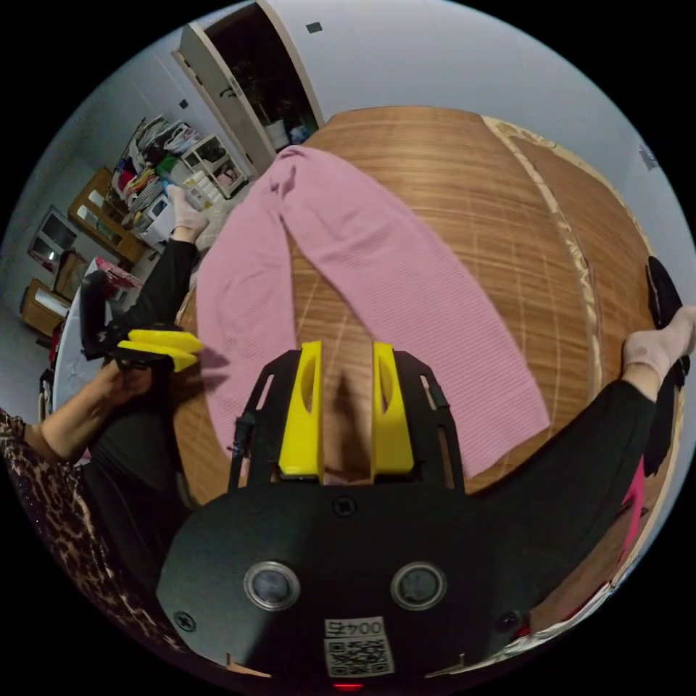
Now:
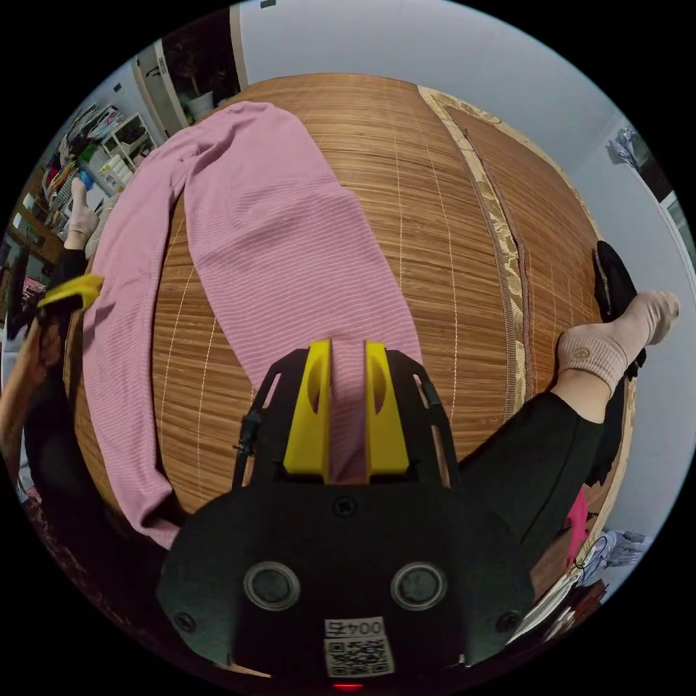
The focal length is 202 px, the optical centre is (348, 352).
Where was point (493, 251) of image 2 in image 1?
[570, 268]
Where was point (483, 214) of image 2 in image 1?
[560, 240]
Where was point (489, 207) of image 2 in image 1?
[564, 234]
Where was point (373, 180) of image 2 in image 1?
[484, 213]
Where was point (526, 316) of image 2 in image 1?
[598, 318]
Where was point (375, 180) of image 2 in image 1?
[486, 213]
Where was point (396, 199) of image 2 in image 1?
[504, 229]
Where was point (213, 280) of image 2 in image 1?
[384, 272]
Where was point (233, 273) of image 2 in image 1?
[401, 269]
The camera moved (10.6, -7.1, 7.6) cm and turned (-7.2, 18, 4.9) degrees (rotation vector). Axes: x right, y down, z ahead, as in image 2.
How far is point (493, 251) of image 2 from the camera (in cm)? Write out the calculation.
In image 1: (570, 268)
Lens distortion: too large to triangulate
Estimated depth ≈ 22.0 cm
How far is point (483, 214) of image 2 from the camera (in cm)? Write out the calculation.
In image 1: (560, 240)
Lens distortion: too large to triangulate
Estimated depth ≈ 23.1 cm
